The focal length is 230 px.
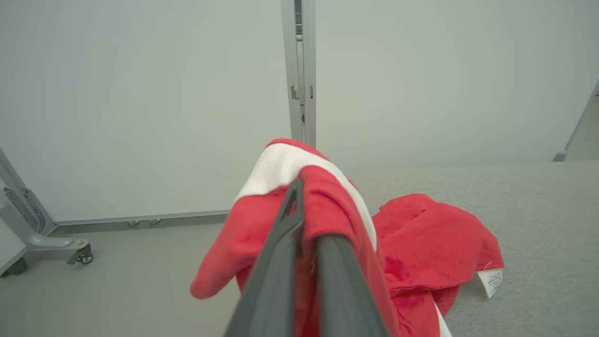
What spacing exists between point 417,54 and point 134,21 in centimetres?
75.4

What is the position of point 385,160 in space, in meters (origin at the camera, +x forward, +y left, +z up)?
(0.800, -0.299, 0.027)

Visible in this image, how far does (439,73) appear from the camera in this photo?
667 mm

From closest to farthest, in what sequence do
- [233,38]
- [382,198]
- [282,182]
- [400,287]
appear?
[282,182], [400,287], [382,198], [233,38]

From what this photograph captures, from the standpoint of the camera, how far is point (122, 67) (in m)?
0.615

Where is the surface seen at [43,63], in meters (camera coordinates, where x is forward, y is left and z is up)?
(0.589, 0.701, 0.289)

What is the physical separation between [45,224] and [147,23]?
84.9cm

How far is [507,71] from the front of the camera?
0.671 m

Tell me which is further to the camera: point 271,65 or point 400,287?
point 271,65

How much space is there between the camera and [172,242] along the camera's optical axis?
32.95 inches

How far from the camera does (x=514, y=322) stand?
8.95 inches

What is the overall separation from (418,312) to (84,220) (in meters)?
1.130

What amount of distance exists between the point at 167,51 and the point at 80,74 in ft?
0.858

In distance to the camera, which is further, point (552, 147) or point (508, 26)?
point (552, 147)

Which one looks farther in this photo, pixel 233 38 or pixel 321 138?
pixel 321 138

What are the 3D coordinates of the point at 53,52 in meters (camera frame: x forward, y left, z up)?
(0.579, 0.662, 0.313)

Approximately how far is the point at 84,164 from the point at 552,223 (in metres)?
1.172

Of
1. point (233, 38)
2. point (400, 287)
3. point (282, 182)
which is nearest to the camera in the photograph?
point (282, 182)

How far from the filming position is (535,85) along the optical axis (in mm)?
691

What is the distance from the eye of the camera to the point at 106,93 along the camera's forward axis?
0.644m

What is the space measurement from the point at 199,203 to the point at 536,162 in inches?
49.37

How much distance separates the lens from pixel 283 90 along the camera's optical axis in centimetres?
67.6

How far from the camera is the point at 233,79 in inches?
25.66
